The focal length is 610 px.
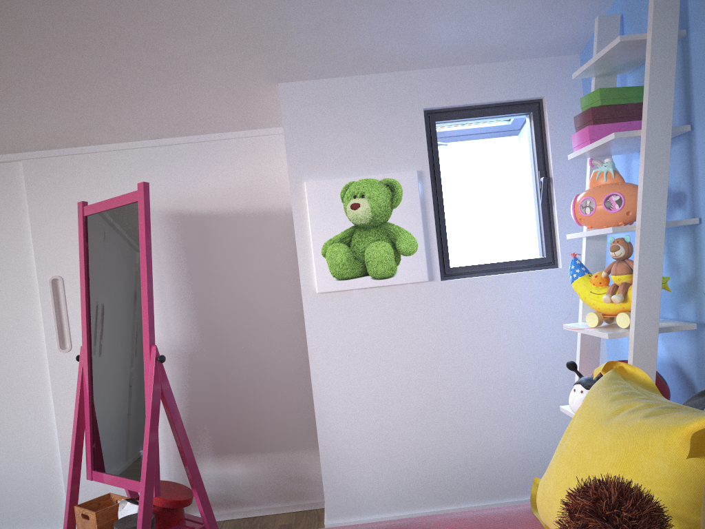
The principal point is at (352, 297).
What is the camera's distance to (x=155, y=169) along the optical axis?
275 cm

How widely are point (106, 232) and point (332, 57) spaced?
111 centimetres

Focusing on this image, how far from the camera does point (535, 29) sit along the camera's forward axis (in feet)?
7.35

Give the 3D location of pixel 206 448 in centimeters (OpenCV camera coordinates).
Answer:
(-67, 69, 281)

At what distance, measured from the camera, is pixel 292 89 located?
7.87 ft

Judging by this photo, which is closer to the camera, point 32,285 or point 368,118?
point 368,118

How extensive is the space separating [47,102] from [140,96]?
351mm

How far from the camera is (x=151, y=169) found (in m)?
2.75

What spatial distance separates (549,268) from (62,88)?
2.01 meters

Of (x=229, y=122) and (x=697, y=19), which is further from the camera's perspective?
(x=229, y=122)

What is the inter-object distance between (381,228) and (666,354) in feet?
3.64

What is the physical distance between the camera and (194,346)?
2.79 metres

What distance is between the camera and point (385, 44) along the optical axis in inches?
87.6

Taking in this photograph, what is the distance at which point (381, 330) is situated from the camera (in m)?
2.45

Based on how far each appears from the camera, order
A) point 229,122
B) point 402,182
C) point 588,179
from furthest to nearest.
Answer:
point 229,122
point 402,182
point 588,179

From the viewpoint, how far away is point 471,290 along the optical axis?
8.07 feet

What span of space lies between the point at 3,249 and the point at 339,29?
1810 millimetres

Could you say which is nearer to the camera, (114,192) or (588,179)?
(588,179)

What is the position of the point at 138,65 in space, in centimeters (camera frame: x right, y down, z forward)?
(-77, -83, 218)

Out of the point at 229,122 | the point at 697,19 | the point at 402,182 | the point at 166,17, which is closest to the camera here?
the point at 697,19

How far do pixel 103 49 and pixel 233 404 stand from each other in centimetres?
155

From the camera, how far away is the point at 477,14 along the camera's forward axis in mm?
2114

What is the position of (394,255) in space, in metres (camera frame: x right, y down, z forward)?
(0.17, -0.17, 2.42)
